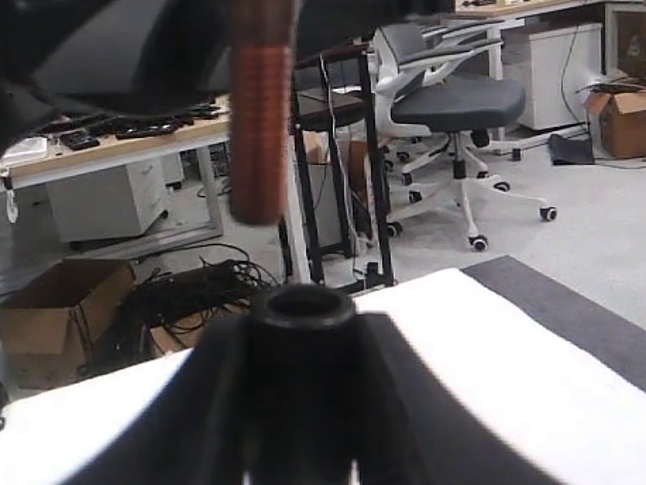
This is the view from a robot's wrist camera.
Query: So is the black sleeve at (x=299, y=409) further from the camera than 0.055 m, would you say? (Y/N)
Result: Y.
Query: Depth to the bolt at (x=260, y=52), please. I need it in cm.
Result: 9.3 cm.
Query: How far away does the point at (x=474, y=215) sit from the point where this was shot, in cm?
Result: 288.0 cm.
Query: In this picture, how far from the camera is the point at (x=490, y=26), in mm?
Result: 2931 mm.
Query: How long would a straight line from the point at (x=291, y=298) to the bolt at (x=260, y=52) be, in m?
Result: 0.040 m.
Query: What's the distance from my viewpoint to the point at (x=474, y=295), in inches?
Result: 30.2 in.
